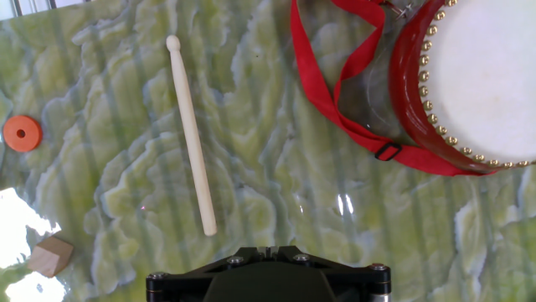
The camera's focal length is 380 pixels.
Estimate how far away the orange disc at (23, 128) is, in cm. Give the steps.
Actual size ~ 4.0 cm
Edges: (23, 116), (23, 151)
Size in the image = 151 - 116 = 35 px
Distance = focal length * actual size / size in the image = 380 * 4.0 / 35 = 43.4 cm
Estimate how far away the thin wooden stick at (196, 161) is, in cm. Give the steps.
Actual size ~ 22.9 cm
Edges: (171, 35), (212, 235)
Size in the image = sqrt((212 - 171)**2 + (235 - 35)**2) = 204 px
Distance = focal length * actual size / size in the image = 380 * 22.9 / 204 = 42.7 cm
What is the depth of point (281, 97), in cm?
43.2
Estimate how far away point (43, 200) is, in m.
0.449
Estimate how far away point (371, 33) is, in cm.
42.2
